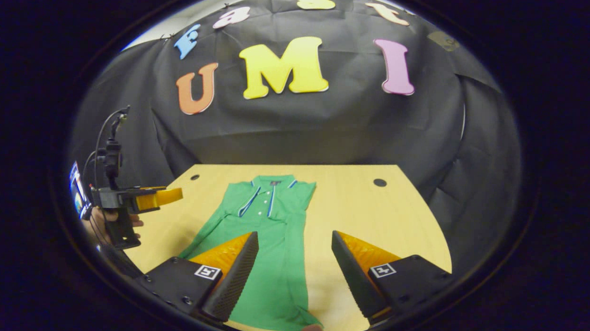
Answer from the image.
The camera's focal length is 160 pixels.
Input: Camera-to-sleeve at pixel [205, 236] range? [cm]
Output: In camera coordinates, the sleeve at pixel [205, 236] has a depth of 30.9 cm.
Input: Estimate the distance from the camera to the shirt at pixel [268, 241]. [cm]
Output: Looking through the camera, the shirt at pixel [268, 241] is about 31.6 cm away.
Input: From the shirt at pixel [268, 241], how far is the spot at [299, 70]? [cm]
Output: The straight-line distance between the shirt at pixel [268, 241] and the spot at [299, 70] is 64.7 cm.
Input: So how far away from us is the spot at [401, 150] in this picture? [cm]
Output: From where the picture was taken, the spot at [401, 150] is about 55.9 cm away.
Input: The spot at [307, 277] or the spot at [299, 70]: which one is nearer the camera?
Output: Weighing the spot at [307, 277] against the spot at [299, 70] for camera distance, the nearer is the spot at [307, 277].
